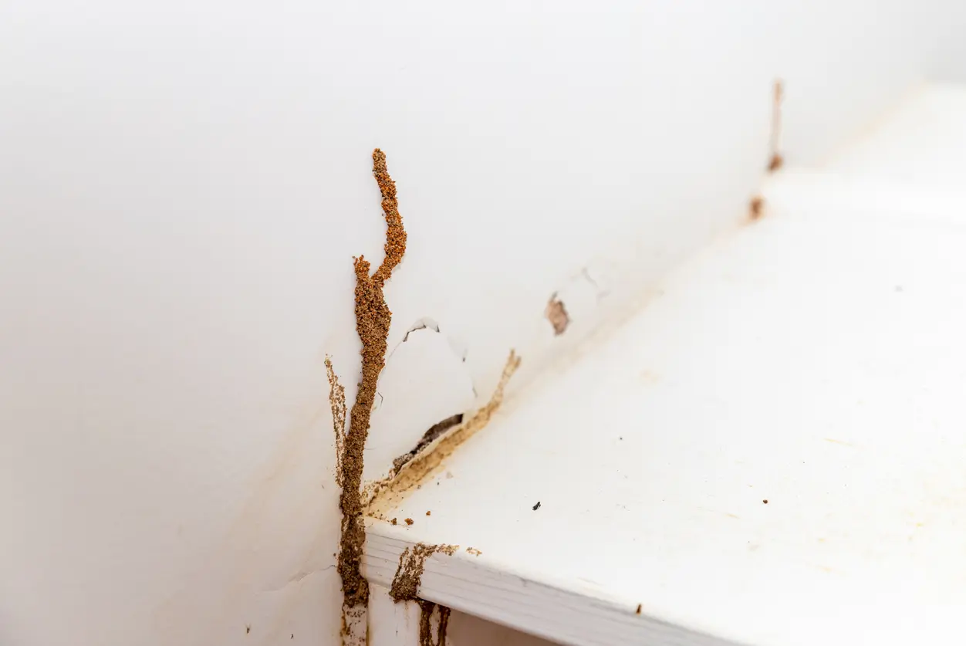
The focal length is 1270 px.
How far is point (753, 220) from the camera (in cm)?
58.8
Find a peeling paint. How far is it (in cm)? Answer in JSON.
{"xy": [436, 451], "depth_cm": 43.1}
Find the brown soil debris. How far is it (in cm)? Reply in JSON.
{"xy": [364, 400], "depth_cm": 39.3}
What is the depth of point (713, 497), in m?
0.399
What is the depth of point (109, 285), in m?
0.319
